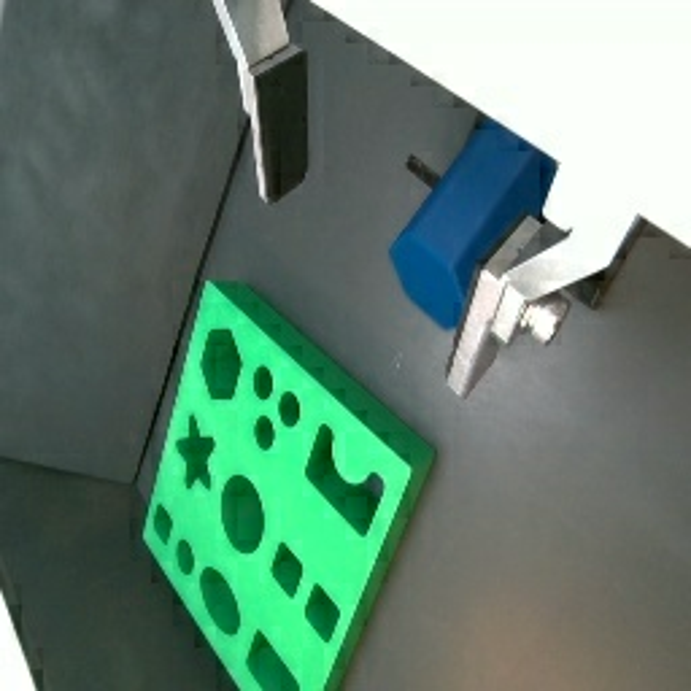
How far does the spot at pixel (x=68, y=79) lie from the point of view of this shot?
37.7 cm
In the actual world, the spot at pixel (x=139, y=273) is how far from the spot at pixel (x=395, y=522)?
32.9 cm
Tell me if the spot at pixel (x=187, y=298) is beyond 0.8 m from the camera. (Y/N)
N
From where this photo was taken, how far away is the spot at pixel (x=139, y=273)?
44.9 cm
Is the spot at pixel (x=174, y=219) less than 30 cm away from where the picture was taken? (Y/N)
N
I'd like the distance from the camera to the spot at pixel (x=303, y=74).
14.2 cm
